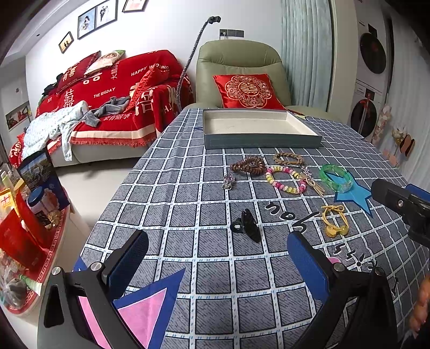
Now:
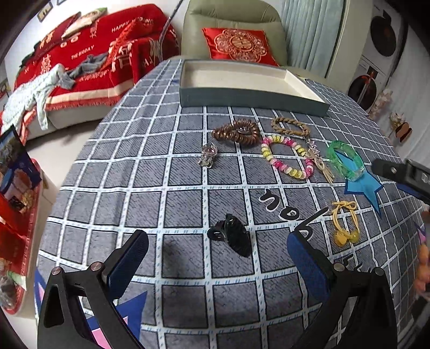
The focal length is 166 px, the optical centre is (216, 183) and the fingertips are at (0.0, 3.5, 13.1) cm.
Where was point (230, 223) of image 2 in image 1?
[245, 215]
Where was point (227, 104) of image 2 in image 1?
[239, 146]
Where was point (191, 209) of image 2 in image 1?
[218, 214]
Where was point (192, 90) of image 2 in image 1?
[213, 136]
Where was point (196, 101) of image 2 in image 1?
[216, 144]
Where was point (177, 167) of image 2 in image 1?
[206, 189]
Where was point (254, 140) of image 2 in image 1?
[260, 171]
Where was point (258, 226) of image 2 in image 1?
[265, 224]
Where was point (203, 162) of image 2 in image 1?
[225, 186]
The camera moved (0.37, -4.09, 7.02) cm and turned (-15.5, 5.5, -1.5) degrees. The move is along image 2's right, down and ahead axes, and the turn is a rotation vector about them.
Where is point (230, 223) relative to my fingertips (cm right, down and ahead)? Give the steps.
Match in image 1: (245, 215)
Lens distortion: small
Corrected for the turn = (245, 215) rotated by (15.5, -5.5, 1.5) degrees = (228, 170)
Parallax in y = 170 - 223 = -53 px
Pixels from centre = 170 - 183 = -13 px
Depth = (focal length × move down - pixels from centre × move ahead) / parallax = (166 × (-4.09) - (-13) × 7.02) / (-53) = (-678.94 - (-91.26)) / (-53) = -587.68 / (-53) = 11.1 cm
Right of the camera = (x - centre x) × depth / focal length = (230 - 216) × 11.1 / 166 = 0.9 cm
Down from the camera = (y - centre y) × depth / focal length = (223 - 183) × 11.1 / 166 = 2.7 cm
Offset = (right, down, depth) - fingertips = (0.9, 2.7, 11.1) - (0.0, 3.5, 13.1) = (0.9, -0.8, -2.0) cm
Between the fingers? maybe
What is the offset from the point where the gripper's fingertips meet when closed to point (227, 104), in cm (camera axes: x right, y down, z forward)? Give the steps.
Match in image 1: (239, 146)
Lens distortion: small
Corrected for the turn = (239, 146) rotated by (15.5, -5.5, 1.5) degrees = (226, 96)
Parallax in y = 96 - 104 = -8 px, too small to triangulate
Estimated depth ≈ 24.6 cm
Right of the camera ≈ 1.7 cm
Down from the camera ≈ -12.7 cm
Offset = (right, down, depth) - fingertips = (1.7, -12.7, 24.6) - (0.0, 3.5, 13.1) = (1.7, -16.2, 11.5) cm
Between the fingers? no
